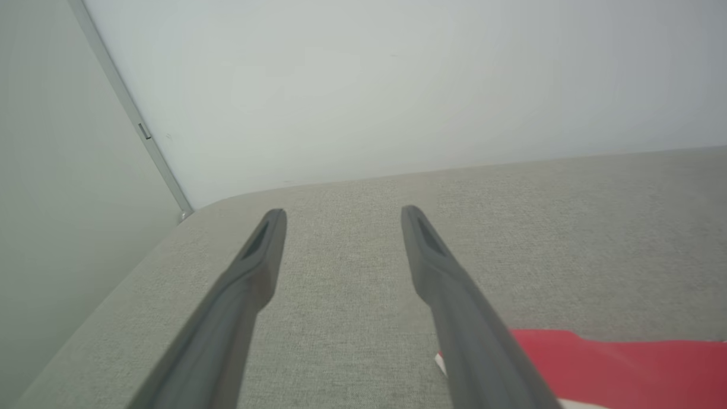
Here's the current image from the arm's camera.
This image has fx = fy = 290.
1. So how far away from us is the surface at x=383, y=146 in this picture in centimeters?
61 cm
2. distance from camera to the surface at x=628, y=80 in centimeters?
50 cm
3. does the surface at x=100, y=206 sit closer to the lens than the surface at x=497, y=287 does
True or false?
False
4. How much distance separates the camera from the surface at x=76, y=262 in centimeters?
48 cm
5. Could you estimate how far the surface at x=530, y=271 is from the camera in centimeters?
25 cm
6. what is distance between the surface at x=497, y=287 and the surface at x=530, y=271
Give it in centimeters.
4 cm
